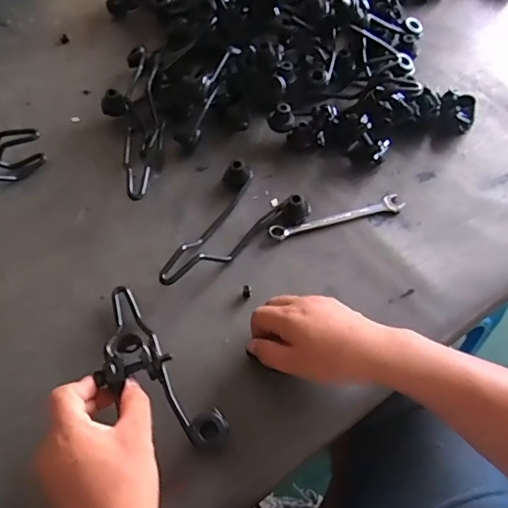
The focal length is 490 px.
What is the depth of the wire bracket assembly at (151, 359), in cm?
45.4
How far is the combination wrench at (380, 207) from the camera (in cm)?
58.8
